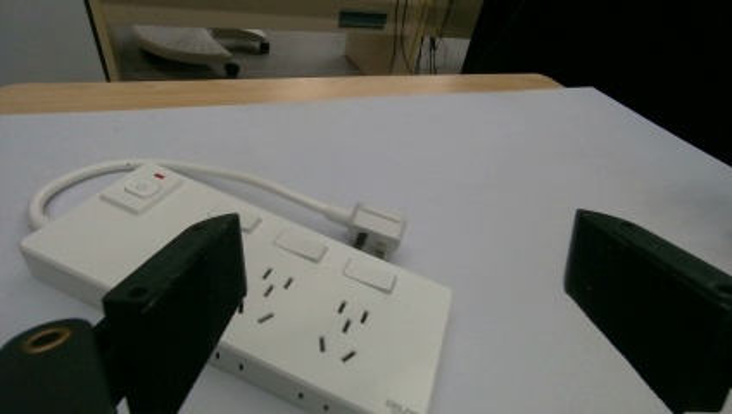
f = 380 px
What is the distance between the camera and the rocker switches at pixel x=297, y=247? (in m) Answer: 0.218 metres.
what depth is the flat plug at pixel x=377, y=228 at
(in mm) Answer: 236 millimetres.
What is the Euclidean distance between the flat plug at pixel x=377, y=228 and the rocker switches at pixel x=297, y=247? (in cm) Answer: 5.1 centimetres.
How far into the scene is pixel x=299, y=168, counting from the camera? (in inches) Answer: 12.4 inches.
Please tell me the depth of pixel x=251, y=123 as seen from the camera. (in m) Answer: 0.350 metres.
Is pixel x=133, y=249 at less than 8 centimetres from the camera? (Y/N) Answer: N.
